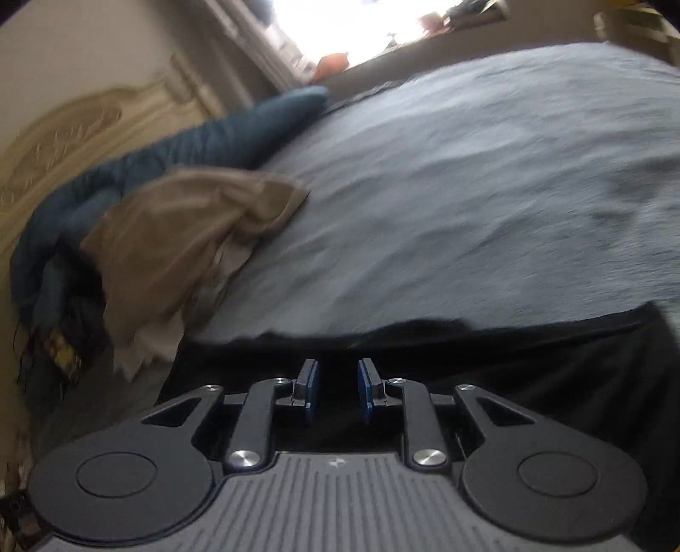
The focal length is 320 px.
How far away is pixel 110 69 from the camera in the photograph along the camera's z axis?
39.56 inches

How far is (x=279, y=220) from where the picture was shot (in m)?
0.50

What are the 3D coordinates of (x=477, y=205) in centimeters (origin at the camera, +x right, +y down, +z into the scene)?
(14.1, -8.9, 29.4)

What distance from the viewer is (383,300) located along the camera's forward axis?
0.889 ft

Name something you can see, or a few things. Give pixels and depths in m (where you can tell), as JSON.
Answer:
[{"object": "grey bedspread", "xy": [468, 170], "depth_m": 0.348}, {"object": "carved headboard", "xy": [77, 132]}, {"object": "blue quilt", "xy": [213, 132], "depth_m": 0.963}, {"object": "tan cloth", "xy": [183, 229], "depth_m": 0.472}, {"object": "black garment", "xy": [489, 365], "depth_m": 0.158}]

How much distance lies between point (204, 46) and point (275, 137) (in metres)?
1.39

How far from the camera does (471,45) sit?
1256 mm

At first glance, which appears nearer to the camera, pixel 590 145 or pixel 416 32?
pixel 590 145

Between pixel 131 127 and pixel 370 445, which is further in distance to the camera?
pixel 131 127

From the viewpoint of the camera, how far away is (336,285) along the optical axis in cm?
32.0

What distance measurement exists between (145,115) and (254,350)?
158.5cm

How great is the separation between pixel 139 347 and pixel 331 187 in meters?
0.42

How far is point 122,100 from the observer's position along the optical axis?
41.59 inches

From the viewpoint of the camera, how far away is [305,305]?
32.4 cm

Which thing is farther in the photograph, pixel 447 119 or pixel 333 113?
pixel 333 113

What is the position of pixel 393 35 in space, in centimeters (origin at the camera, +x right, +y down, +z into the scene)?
(38.1, -180.2, 165.9)

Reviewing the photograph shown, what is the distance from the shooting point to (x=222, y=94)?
165.6 centimetres

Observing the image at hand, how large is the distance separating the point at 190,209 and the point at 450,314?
0.45 m
